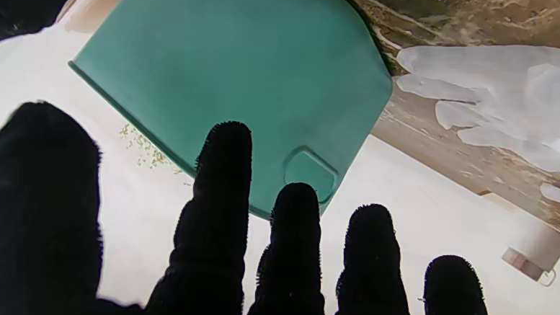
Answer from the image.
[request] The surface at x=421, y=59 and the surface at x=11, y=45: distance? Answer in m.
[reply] 1.079 metres.
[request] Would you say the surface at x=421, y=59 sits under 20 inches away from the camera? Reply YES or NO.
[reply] YES.
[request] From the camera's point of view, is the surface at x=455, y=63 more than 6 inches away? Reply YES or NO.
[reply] YES.
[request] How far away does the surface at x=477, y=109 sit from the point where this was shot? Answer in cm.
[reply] 28.3 centimetres.
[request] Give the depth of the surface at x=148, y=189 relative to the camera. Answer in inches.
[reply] 29.0 inches.
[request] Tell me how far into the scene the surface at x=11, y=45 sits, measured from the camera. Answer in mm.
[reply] 972 millimetres.
